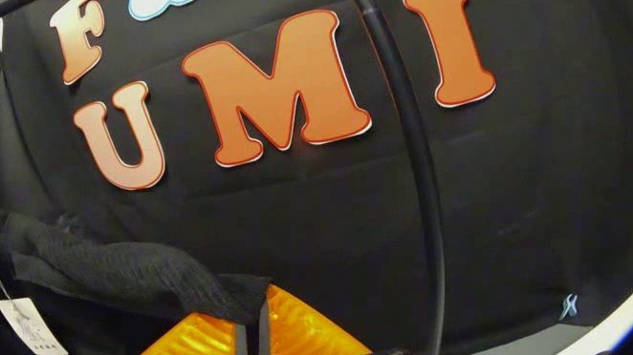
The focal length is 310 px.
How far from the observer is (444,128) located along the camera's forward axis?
65.1 cm

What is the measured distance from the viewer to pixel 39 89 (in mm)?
697

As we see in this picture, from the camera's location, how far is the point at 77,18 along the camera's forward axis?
624mm

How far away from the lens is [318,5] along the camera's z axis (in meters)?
0.591

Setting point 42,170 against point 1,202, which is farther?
point 42,170

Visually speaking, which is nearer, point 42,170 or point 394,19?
point 394,19

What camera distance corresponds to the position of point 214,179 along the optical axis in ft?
2.369

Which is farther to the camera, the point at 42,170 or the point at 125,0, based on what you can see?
the point at 42,170

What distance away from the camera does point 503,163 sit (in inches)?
25.92

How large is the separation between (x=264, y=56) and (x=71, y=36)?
0.690 metres

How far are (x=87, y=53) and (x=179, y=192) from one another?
576 millimetres

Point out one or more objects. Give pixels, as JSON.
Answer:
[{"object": "garment", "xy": [129, 273]}]

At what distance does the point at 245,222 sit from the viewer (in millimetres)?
748

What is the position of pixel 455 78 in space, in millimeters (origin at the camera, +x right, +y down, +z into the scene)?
(332, -238, 619)

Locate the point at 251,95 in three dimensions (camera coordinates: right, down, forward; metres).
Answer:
(-0.143, -0.207, 0.648)

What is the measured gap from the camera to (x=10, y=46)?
639 millimetres

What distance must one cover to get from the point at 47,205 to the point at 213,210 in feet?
2.242

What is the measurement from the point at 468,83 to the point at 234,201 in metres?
0.647
